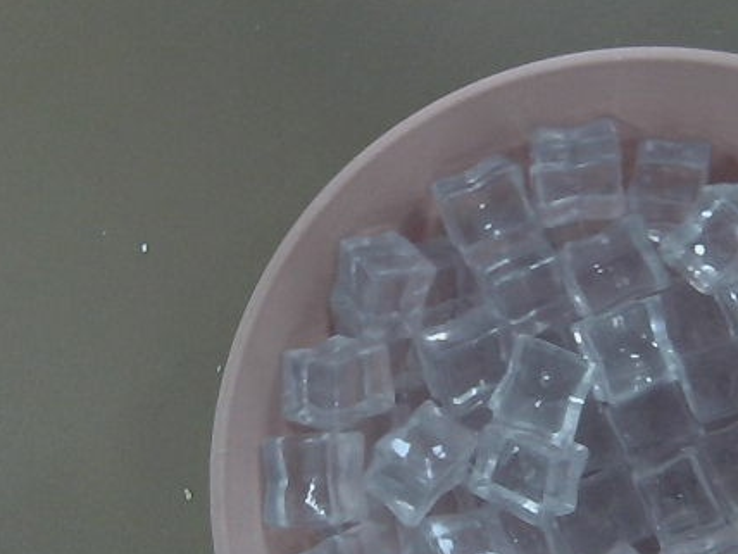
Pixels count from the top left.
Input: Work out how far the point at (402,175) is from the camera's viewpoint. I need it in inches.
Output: 8.4 in
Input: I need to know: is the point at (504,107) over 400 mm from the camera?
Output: no
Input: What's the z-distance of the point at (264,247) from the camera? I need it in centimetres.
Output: 31.6 cm
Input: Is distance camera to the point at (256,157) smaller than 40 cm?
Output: yes
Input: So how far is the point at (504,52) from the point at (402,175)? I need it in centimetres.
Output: 12.4 cm
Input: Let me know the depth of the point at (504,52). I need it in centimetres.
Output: 31.3 cm
